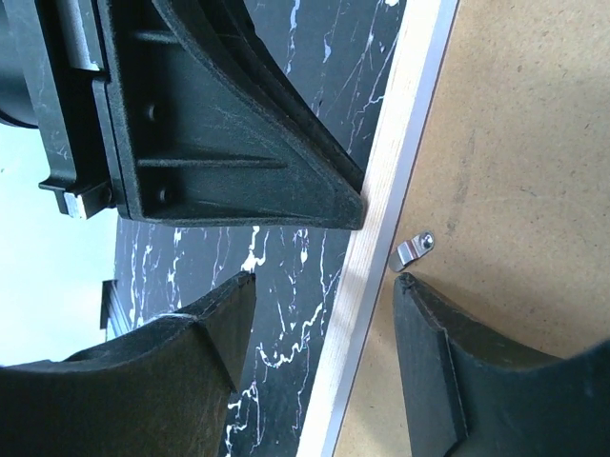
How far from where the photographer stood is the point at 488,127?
0.400 feet

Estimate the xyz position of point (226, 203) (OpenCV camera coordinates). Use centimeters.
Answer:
(-2.9, -0.9, 15.8)

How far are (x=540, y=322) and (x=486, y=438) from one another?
65 millimetres

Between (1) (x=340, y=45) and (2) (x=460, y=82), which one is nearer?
(2) (x=460, y=82)

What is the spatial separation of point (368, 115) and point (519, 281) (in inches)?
3.88

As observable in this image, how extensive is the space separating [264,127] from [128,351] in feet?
0.278

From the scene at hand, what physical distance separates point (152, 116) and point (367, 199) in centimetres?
7.9

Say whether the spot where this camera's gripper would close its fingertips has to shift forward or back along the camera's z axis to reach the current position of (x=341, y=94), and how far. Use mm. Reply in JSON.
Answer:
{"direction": "forward", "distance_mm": 46}

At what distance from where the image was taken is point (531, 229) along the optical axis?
111 millimetres

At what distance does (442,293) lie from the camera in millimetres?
137

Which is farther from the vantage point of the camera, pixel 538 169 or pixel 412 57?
pixel 412 57

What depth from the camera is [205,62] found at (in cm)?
12.4

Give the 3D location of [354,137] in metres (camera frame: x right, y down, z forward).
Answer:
(0.023, -0.042, 0.188)

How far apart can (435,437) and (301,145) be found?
0.095 m

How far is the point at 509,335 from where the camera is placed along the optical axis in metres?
0.117

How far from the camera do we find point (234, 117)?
0.456ft

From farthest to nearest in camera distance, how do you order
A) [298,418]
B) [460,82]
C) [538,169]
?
[298,418]
[460,82]
[538,169]

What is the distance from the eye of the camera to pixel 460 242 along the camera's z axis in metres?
0.131

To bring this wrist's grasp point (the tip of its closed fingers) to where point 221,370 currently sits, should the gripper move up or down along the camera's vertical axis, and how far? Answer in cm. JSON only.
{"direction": "down", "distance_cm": 1.7}

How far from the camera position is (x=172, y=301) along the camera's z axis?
41.1cm

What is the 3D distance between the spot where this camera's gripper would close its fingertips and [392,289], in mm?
29

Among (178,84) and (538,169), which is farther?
(178,84)

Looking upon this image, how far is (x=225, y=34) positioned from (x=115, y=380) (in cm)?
12.4

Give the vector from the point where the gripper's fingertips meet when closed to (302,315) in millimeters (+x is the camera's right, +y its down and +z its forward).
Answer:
(-7, 28, 76)

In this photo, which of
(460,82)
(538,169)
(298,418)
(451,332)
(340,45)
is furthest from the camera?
(298,418)

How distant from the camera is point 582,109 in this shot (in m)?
0.100

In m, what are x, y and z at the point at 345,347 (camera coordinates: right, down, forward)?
(0.017, 0.049, 0.170)
